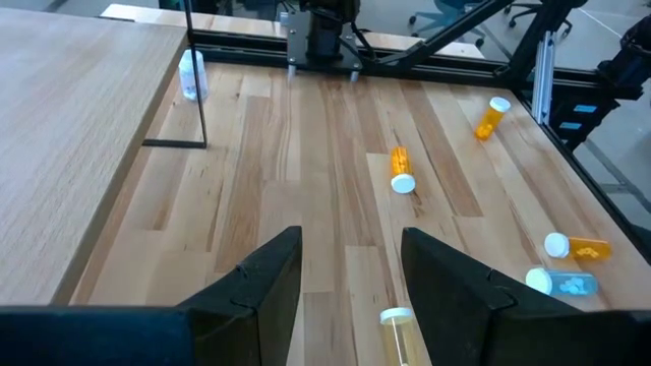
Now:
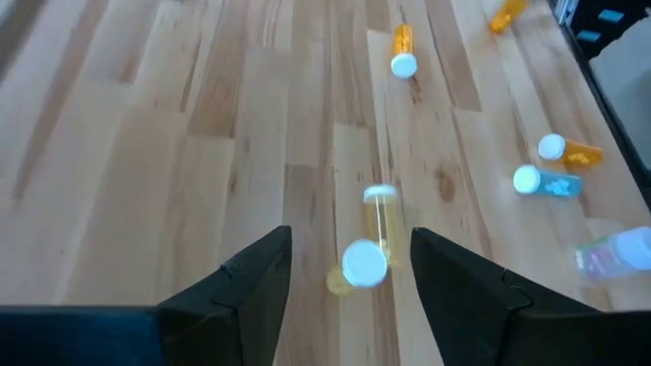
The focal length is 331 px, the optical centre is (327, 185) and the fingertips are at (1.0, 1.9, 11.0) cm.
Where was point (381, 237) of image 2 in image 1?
[403, 362]
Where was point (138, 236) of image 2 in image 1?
out of view
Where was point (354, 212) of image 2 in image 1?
[373, 338]
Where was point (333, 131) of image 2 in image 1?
[345, 254]
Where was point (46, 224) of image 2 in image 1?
out of view
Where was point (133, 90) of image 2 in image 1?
[165, 237]
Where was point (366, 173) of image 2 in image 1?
[381, 293]
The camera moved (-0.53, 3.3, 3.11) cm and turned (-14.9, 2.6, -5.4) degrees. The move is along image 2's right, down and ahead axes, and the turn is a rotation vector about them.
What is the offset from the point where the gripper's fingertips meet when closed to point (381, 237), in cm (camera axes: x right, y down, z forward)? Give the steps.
Match in image 1: (403, 362)
Lens distortion: small
Corrected for the turn = (403, 362) rotated by (14.9, -2.6, 5.4) degrees = (369, 267)
Disparity in y = 267 − 237 = 30 px
Pixels from centre = 267 − 185 = 82 px
Depth = (focal length × move down − pixels from centre × move ahead) / disparity = (331 × 3.3 − 82 × 3.11) / 30 = (1092.3 − 255.02) / 30 = 837.28 / 30 = 27.9 cm
Right of the camera = (x − centre x) × depth / focal length = (381 − 327) × 27.9 / 331 = 4.6 cm
Down from the camera = (y − centre y) × depth / focal length = (237 − 185) × 27.9 / 331 = 4.4 cm
Offset = (right, down, depth) − fingertips = (4.6, 4.4, 27.9) − (1.0, 1.9, 11.0) = (3.6, 2.5, 16.9) cm
Between the fingers? no
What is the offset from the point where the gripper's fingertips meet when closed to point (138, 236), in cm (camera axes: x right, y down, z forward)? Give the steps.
Match in image 1: out of view, so can't triangulate
Depth ≈ 22.9 cm
Right of the camera = (x − centre x) × depth / focal length = (138 − 327) × 22.9 / 331 = -13.1 cm
Down from the camera = (y − centre y) × depth / focal length = (236 − 185) × 22.9 / 331 = 3.5 cm
Offset = (right, down, depth) − fingertips = (-13.1, 3.5, 22.9) − (1.0, 1.9, 11.0) = (-14.1, 1.6, 11.9) cm
Between the fingers? no
